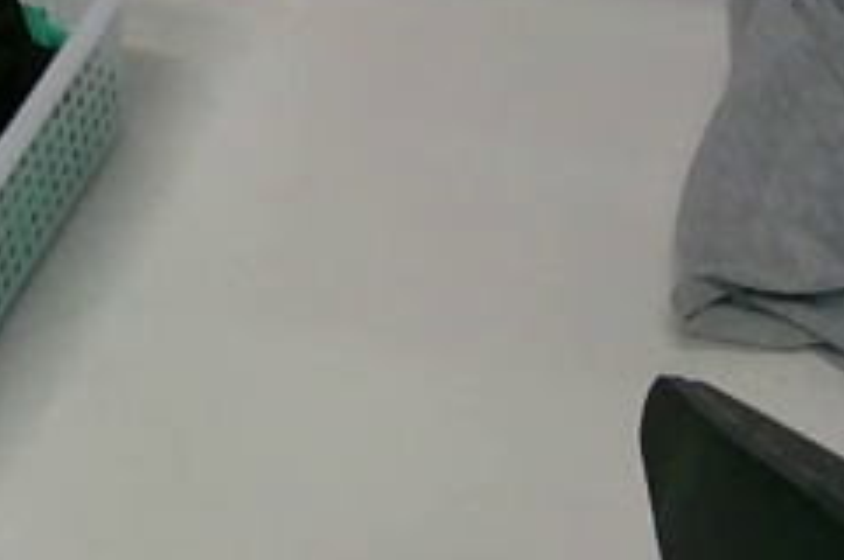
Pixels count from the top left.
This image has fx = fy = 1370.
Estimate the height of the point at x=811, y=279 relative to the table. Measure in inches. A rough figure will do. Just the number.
1
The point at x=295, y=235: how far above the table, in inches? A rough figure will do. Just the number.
0
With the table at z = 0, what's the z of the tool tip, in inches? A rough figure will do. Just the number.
14
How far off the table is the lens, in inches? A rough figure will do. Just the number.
19
